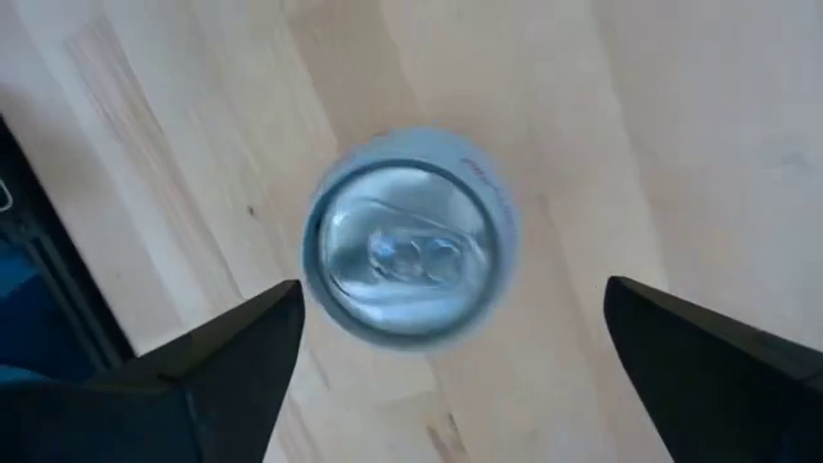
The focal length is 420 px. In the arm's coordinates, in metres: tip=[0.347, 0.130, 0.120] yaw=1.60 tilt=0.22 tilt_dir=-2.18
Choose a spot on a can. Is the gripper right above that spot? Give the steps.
Can: at (413, 226)
Going straight down, the gripper lands at: (452, 296)
Gap right in the image ≈ -0.010 m
Gap up in the image ≈ 0.019 m
Image right, in the arm's axes = (cos(yaw), sin(yaw)) = (cos(1.60), sin(1.60)) = (-0.029, 1.000)
Image up, in the arm's axes = (-sin(yaw), cos(yaw)) = (-1.000, -0.029)
Move = gap right · image right + gap up · image up = -0.010 · (-0.029, 1.000) + 0.019 · (-1.000, -0.029) = (-0.019, -0.011) m
Target = tip + move = (0.347, 0.130) + (-0.019, -0.011) = (0.328, 0.119) m
Distance to move = √((-0.019)² + (-0.011)²) = 0.022 m
Lined up (within 0.02 m)? 0.022 ≥ 0.02, so no
